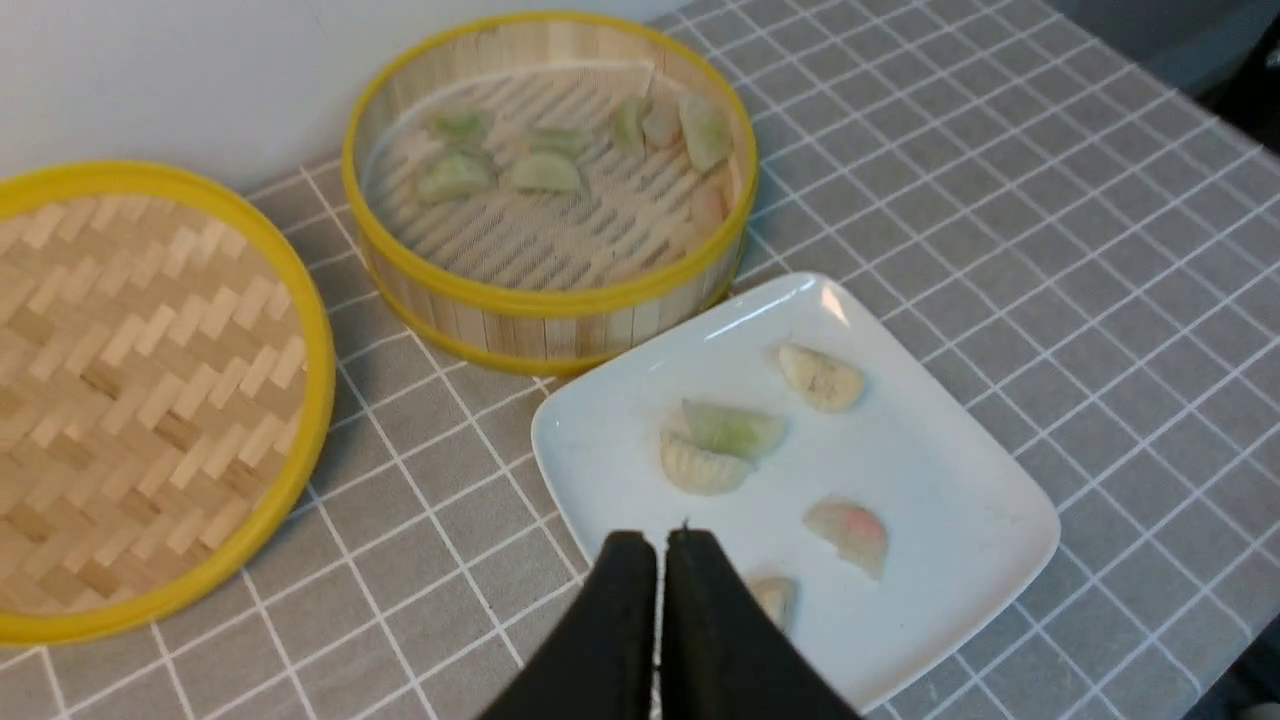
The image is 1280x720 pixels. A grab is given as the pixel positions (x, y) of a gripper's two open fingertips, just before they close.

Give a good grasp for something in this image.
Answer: [[541, 146], [548, 220]]

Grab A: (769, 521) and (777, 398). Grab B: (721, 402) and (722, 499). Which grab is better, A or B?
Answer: B

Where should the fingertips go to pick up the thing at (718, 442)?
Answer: [[721, 502], [723, 399]]

